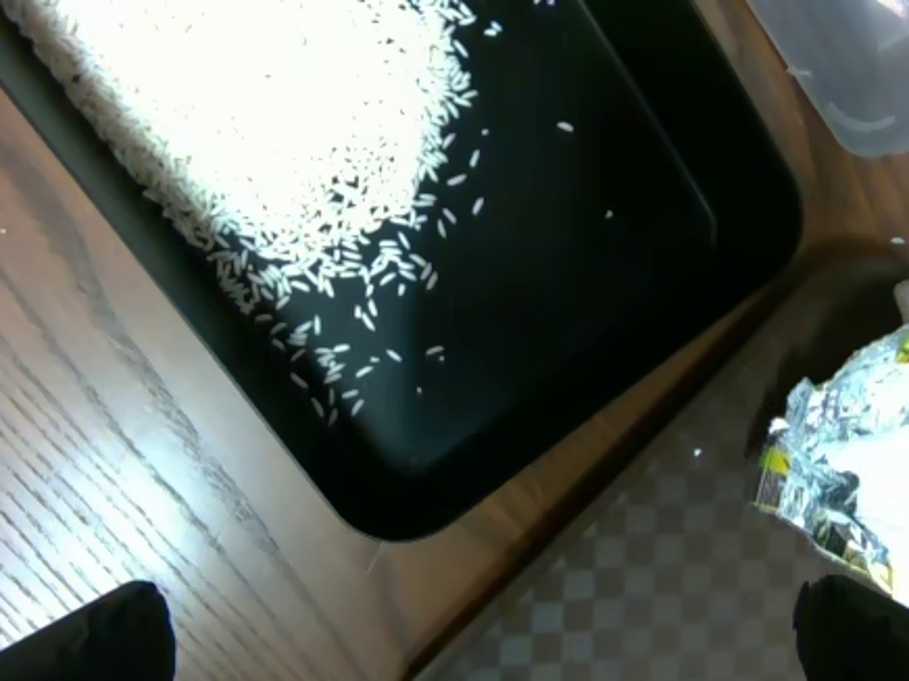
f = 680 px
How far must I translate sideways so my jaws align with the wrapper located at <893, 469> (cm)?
For the wrapper located at <893, 469>: 15.4 cm right.
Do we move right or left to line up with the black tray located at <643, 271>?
right
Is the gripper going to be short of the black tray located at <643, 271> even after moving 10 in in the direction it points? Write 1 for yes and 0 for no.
0
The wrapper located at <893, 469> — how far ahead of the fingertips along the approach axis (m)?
Looks like 0.139 m.
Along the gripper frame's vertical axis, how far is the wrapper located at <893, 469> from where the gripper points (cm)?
Go 6.9 cm down.
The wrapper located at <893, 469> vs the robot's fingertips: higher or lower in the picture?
In the picture, the wrapper located at <893, 469> appears higher than the robot's fingertips.
